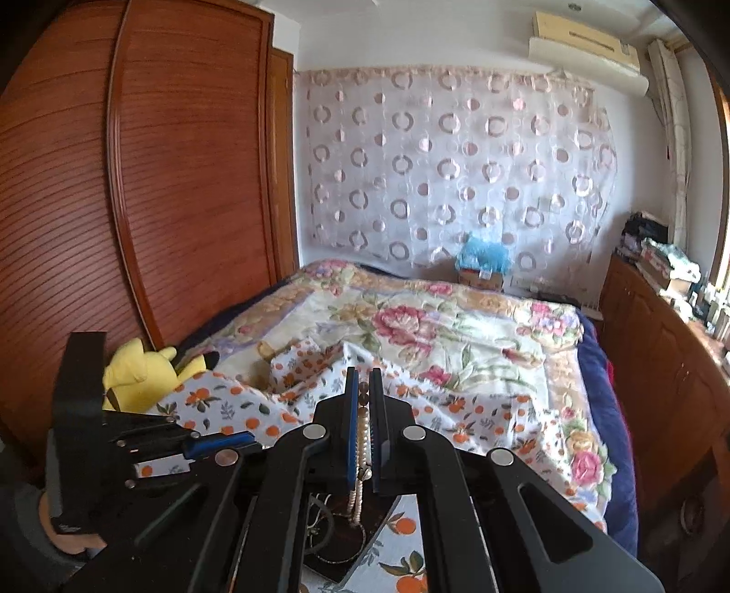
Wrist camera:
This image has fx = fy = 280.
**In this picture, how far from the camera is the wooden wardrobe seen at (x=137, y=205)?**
61.9 centimeters

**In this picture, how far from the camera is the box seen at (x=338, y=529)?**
22.1 centimeters

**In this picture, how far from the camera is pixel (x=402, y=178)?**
180.8 centimeters

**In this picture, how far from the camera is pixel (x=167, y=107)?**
57.3 centimeters

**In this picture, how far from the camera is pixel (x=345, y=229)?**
216.0 centimeters

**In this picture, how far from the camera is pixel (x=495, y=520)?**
5.0 centimeters

